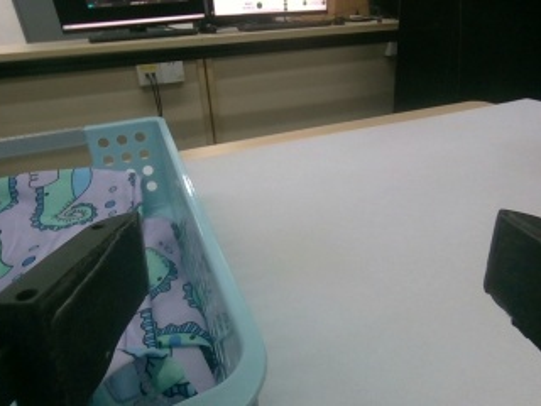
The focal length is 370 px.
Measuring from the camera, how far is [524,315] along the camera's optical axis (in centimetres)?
7.8

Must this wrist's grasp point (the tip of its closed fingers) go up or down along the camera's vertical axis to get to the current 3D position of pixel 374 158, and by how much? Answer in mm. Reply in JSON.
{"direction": "up", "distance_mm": 59}

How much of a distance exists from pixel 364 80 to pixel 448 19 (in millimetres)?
495

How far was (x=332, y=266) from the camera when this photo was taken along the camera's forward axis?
25.8 centimetres

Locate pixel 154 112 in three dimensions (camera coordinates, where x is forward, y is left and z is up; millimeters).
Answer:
(1405, 442, 347)

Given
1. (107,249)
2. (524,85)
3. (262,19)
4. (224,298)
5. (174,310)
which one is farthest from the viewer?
(262,19)

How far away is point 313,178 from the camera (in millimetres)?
389

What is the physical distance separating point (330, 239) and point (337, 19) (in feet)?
5.77

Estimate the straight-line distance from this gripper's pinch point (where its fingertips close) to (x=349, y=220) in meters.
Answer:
0.20

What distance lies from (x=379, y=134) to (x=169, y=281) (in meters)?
0.38

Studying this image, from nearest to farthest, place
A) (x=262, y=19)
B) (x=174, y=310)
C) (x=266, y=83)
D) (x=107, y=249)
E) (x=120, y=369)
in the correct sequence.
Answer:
(x=107, y=249)
(x=120, y=369)
(x=174, y=310)
(x=266, y=83)
(x=262, y=19)

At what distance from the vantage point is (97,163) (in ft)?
1.04

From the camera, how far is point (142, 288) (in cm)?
9.0

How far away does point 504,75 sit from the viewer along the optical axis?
1184mm

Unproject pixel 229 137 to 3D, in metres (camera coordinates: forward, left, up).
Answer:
(1.604, 0.180, 0.285)

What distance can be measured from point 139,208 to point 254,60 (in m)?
1.36

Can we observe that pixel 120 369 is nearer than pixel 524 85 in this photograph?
Yes

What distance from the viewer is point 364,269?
0.25 m

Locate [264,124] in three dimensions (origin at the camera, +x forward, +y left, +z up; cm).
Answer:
(164.4, 2.6, 35.3)

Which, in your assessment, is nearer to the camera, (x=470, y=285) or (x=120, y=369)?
(x=120, y=369)

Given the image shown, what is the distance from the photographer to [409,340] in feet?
0.65

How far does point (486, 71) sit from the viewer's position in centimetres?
125.8

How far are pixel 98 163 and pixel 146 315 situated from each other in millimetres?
178

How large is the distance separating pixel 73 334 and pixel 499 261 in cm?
9.0

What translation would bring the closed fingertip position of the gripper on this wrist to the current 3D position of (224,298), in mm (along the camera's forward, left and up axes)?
(6, 28, -24)

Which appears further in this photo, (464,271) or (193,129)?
(193,129)

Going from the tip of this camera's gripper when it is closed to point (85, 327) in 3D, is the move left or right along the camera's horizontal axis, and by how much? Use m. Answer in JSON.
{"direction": "left", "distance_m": 0.047}
